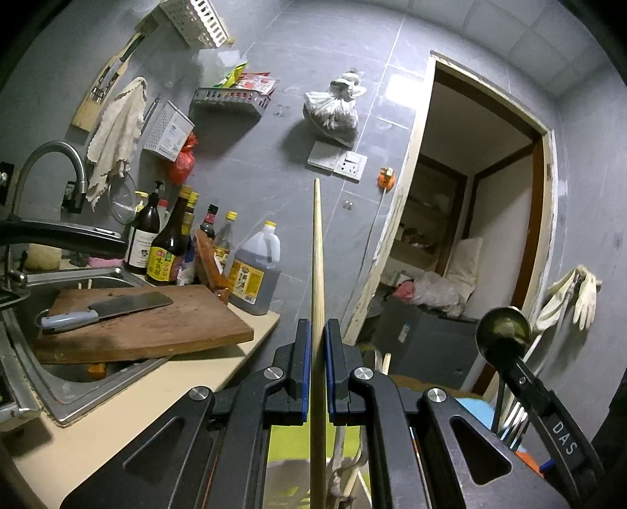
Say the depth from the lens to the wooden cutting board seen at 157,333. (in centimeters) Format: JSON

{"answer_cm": 29.4}

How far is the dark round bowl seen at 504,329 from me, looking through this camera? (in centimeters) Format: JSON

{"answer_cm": 12.1}

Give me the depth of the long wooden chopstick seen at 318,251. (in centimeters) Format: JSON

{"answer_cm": 17.0}

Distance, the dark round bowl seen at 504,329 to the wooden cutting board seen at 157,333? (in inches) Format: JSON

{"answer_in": 16.1}

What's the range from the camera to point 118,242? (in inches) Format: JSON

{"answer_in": 7.0}

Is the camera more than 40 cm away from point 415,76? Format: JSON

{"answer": true}

